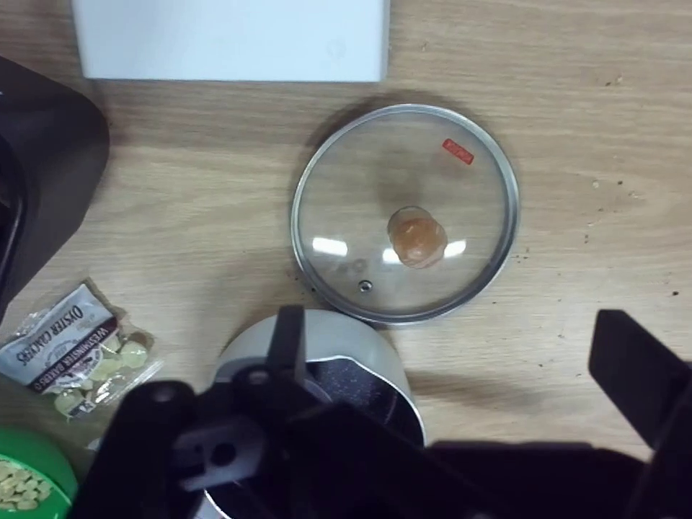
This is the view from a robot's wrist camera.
Question: In this picture, how far from the camera is the spot at pixel x=509, y=39? Reply in plain English.
Answer: It's 36.1 centimetres away.

Question: Depth of the spot at pixel x=668, y=256 from the viewer? Reply in plain English.
Answer: Maybe 43.4 centimetres.

Question: Is the spot at pixel x=0, y=435 more than 99 centimetres from where the picture was taken?
Answer: no

Question: So how far away from us is the spot at pixel x=613, y=121 in this picture? Reply in plain English.
Answer: Its depth is about 38.9 centimetres.

Question: What's the depth to the spot at pixel x=600, y=29? Reply in plain English.
Answer: About 36.3 centimetres from the camera.

